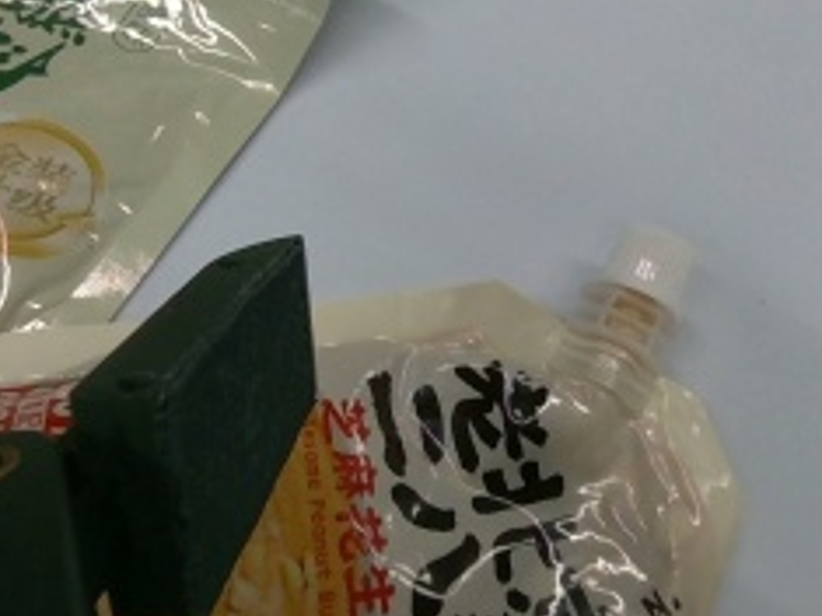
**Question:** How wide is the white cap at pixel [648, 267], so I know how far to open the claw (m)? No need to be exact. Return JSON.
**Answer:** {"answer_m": 0.02}

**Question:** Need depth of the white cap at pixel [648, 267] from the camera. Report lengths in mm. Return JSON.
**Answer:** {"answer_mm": 182}

